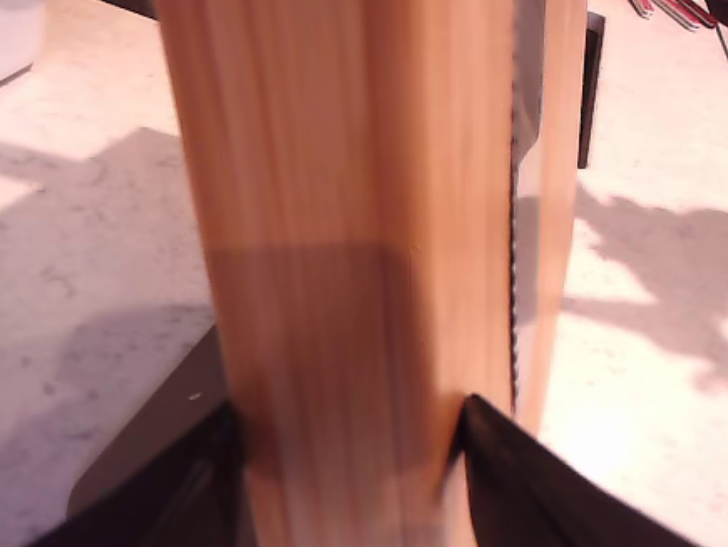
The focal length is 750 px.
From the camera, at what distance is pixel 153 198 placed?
0.342 meters

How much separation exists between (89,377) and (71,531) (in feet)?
0.560

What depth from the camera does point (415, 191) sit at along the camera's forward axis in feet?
0.321

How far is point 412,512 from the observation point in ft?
0.397

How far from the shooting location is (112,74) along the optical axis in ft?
1.416

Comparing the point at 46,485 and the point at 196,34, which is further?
the point at 46,485

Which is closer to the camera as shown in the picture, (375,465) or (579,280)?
(375,465)

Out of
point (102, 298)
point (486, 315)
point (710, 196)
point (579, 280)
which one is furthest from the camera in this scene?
point (710, 196)

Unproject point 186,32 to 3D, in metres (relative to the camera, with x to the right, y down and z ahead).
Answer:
(-0.022, -0.030, 0.093)

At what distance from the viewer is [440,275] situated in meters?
0.109

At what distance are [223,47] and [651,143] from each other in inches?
20.29

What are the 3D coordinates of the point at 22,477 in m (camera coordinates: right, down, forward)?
(-0.097, 0.058, 0.213)

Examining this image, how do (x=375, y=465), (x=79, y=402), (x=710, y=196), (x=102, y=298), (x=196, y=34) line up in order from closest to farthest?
1. (x=196, y=34)
2. (x=375, y=465)
3. (x=79, y=402)
4. (x=102, y=298)
5. (x=710, y=196)

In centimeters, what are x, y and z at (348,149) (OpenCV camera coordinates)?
(-0.2, -1.6, 9.5)

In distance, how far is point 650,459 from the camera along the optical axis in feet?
0.934

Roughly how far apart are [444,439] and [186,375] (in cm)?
15.7

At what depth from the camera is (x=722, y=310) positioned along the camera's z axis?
386mm

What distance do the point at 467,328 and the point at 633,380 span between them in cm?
21.5

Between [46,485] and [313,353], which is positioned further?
[46,485]

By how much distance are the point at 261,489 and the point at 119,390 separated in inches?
5.38

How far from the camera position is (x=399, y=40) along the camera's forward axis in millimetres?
88

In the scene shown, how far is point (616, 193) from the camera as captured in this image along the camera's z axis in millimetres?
469

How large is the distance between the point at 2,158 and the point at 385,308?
0.292 meters
